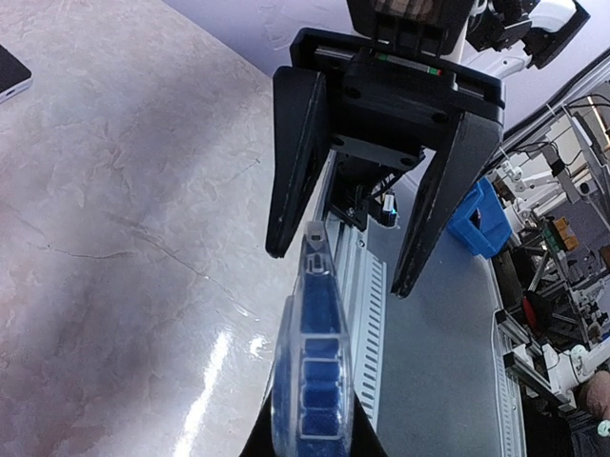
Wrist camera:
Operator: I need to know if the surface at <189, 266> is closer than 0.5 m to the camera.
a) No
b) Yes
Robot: b) Yes
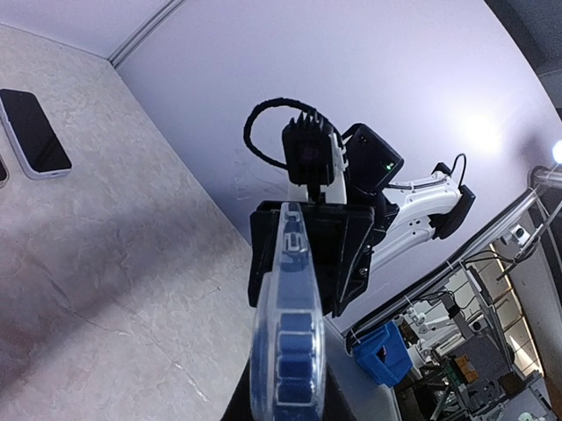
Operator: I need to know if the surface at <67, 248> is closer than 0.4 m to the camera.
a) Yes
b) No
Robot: a) Yes
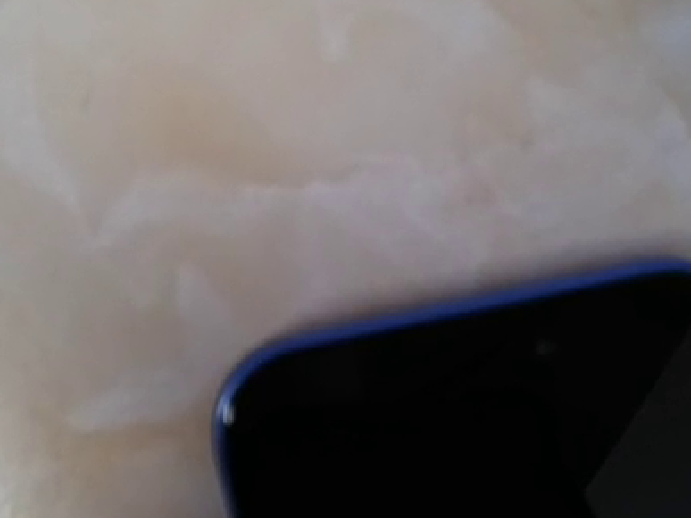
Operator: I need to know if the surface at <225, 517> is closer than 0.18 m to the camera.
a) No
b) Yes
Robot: b) Yes
